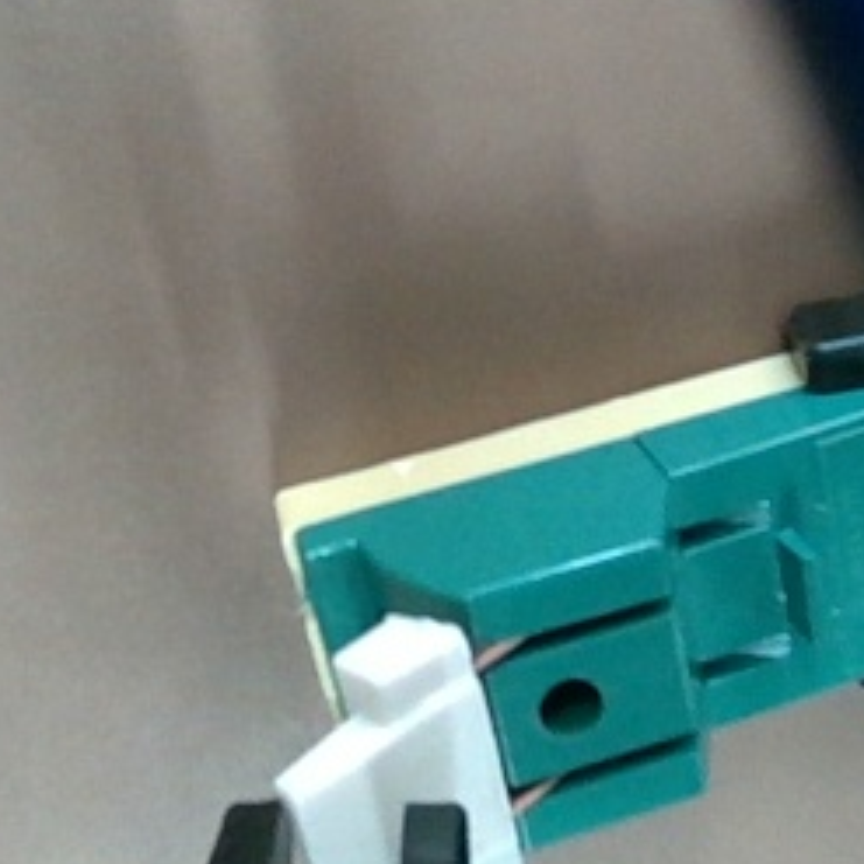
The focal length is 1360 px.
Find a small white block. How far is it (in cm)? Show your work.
Pixel: (418, 732)
Edge pixels: (283, 798), (496, 743)
Size in pixels = √((496 − 283)² + (798 − 743)²) = 220 px
True size ≈ 2.8 cm
Distance = focal length × true size ÷ size in pixels = 1360 × 2.8 ÷ 220 = 17.3 cm
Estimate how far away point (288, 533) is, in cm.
19.8
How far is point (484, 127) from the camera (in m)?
0.197
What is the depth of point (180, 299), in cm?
19.6
